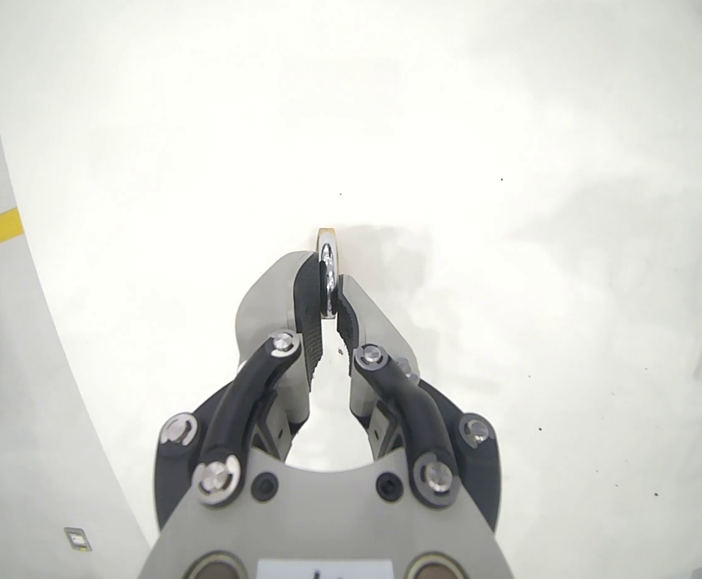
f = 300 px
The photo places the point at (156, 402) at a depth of 205 mm.
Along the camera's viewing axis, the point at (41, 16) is 155 mm out.
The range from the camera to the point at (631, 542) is 204 mm.
